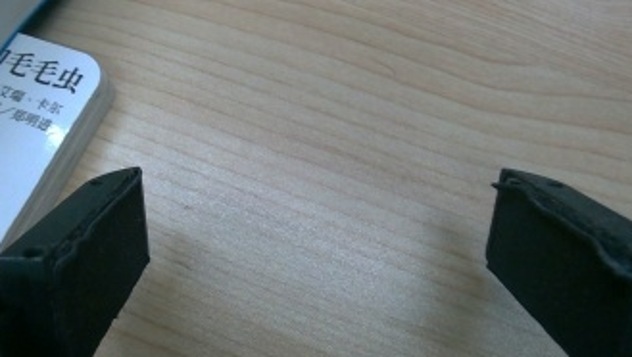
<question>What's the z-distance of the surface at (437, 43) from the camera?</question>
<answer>The camera is separated from the surface at (437, 43) by 13.6cm.</answer>
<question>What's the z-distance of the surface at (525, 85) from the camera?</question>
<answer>The surface at (525, 85) appears at a camera distance of 13.2cm.</answer>
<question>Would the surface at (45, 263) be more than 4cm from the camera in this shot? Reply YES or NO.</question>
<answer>YES</answer>
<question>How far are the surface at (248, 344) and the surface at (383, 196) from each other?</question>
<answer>Going straight from the surface at (248, 344) to the surface at (383, 196) covers 5.1cm.</answer>
